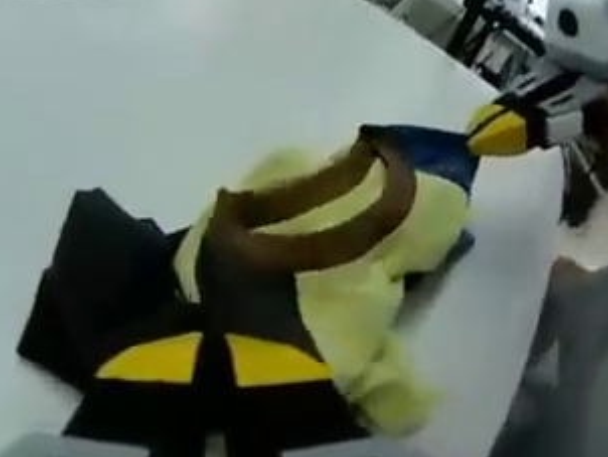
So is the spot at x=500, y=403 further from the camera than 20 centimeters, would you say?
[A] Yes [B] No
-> A
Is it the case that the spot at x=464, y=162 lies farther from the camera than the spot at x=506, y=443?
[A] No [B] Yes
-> B
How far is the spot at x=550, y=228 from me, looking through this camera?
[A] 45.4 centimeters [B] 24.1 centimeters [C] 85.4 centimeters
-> A
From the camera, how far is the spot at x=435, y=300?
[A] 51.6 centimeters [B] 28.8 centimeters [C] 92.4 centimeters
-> B
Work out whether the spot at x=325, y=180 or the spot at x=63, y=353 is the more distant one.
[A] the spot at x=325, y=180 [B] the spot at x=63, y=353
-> A
